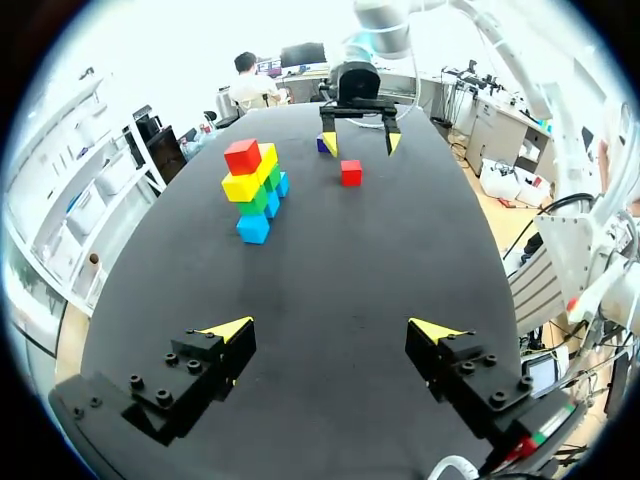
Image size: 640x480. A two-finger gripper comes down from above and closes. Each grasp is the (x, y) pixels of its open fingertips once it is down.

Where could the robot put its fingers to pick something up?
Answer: [[335, 178], [366, 176]]

